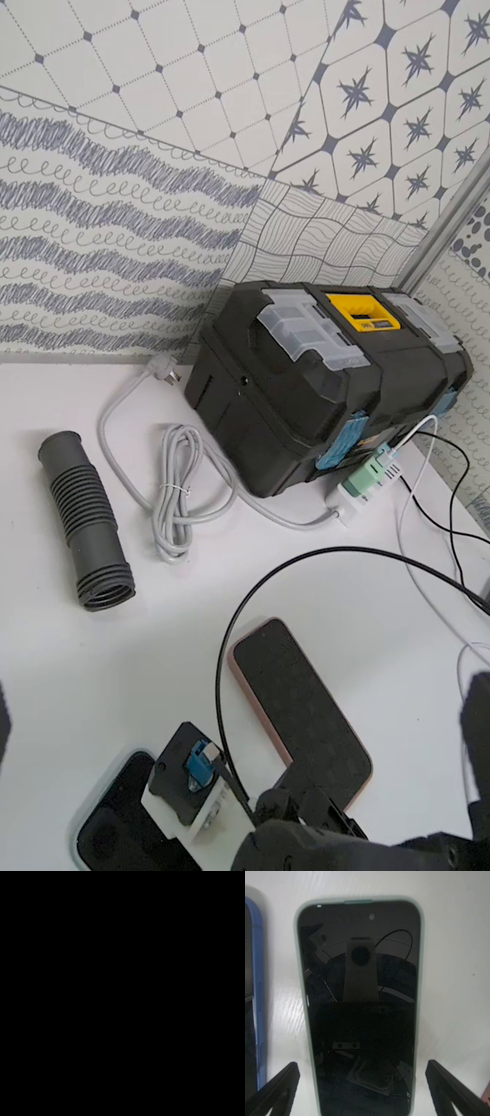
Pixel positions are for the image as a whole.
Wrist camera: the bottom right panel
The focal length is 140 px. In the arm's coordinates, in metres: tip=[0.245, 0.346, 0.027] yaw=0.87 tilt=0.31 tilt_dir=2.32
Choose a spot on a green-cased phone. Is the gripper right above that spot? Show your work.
Green-cased phone: pixel (358, 998)
Where the gripper would land: (362, 1065)
Error right in the picture ~ -0.002 m
Error up in the picture ~ 0.046 m
Picture right, in the arm's axes = (cos(yaw), sin(yaw)) = (cos(0.87), sin(0.87)) = (0.645, 0.764)
Picture up, in the arm's axes = (-sin(yaw), cos(yaw)) = (-0.764, 0.645)
Move = error right * picture right + error up * picture up = -0.002 * (0.645, 0.764) + 0.046 * (-0.764, 0.645) = (-0.036, 0.028) m
New position = tip + move = (0.245, 0.346) + (-0.036, 0.028) = (0.209, 0.374) m
Length of the move = sqrt((-0.036)**2 + 0.028**2) = 0.046 m
Lined up (within 0.02 m)? 0.046 >= 0.02, so no
